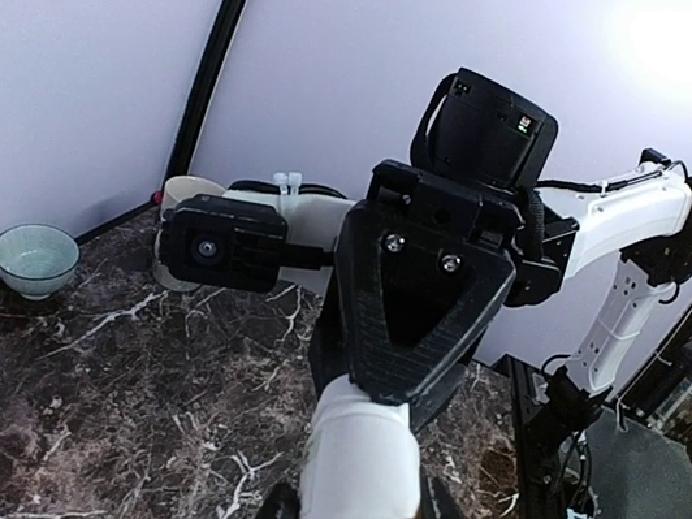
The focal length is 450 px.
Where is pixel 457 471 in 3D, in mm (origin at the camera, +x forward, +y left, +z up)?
(510, -141, -268)

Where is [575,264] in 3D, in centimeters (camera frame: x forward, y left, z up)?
(30.0, -16.9, -0.4)

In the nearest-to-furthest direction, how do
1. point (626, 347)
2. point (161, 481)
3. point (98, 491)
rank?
1. point (98, 491)
2. point (161, 481)
3. point (626, 347)

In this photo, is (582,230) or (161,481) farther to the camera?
(161,481)

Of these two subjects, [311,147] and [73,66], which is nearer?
[73,66]

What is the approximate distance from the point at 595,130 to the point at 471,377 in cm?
45.4

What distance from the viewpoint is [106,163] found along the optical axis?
0.60 metres

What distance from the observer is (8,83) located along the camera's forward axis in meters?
0.35

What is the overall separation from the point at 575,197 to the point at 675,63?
503 mm

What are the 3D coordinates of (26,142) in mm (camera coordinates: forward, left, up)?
(425, 380, 140)

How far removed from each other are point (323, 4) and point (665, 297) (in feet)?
2.16

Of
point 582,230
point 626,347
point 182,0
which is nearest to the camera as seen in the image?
point 582,230

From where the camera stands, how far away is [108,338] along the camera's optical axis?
46.5 cm

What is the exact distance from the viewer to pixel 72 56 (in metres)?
0.43

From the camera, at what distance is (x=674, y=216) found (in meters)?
0.33

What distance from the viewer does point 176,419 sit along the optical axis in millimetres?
419

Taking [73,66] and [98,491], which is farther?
[73,66]

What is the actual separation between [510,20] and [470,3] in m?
0.07

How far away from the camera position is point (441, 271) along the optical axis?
15.7cm

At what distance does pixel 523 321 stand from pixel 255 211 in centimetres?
71.8

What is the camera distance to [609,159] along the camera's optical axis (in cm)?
63.4

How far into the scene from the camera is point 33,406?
34.5cm

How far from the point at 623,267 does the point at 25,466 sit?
0.64m
